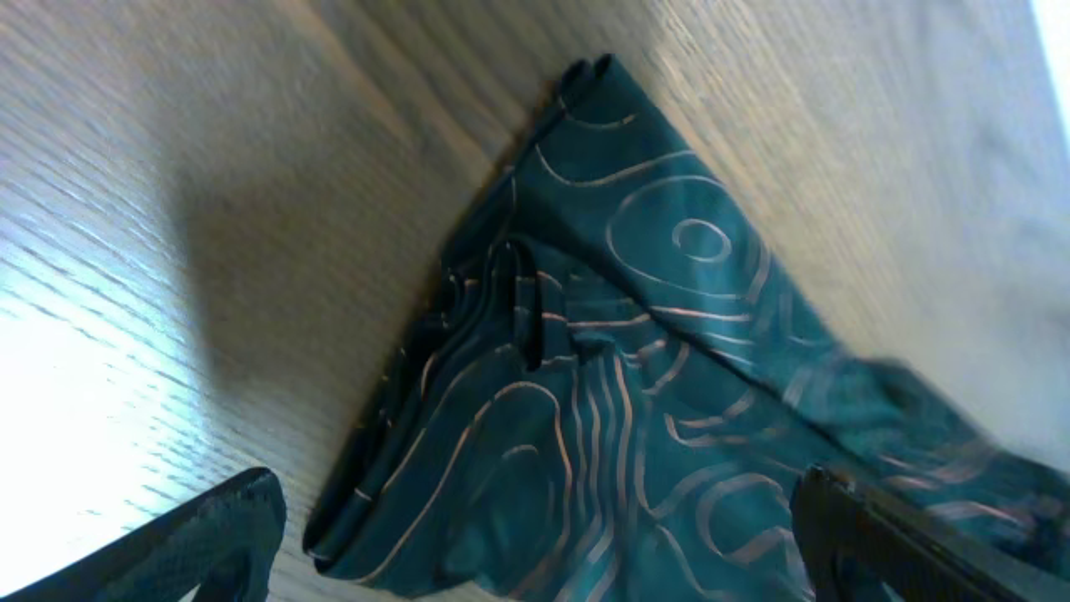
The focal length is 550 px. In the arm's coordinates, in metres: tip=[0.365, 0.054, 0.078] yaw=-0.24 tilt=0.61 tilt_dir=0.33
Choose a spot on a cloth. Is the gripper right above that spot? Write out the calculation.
Cloth: at (622, 390)
Where the gripper would land: (394, 375)
Offset right in the picture ~ 0.091 m
Offset up in the picture ~ -0.018 m
Picture right, in the arm's axes = (cos(yaw), sin(yaw)) = (cos(-0.24), sin(-0.24)) = (0.971, -0.238)
Picture up, in the arm's axes = (-sin(yaw), cos(yaw)) = (0.238, 0.971)
Move = offset right * picture right + offset up * picture up = 0.091 * (0.971, -0.238) + (-0.018) * (0.238, 0.971) = (0.084, -0.039) m
Goal = tip + move = (0.365, 0.054) + (0.084, -0.039) = (0.449, 0.015) m
Distance to move = sqrt(0.084**2 + (-0.039)**2) = 0.093 m
Lined up (within 0.02 m)? 0.093 >= 0.02, so no
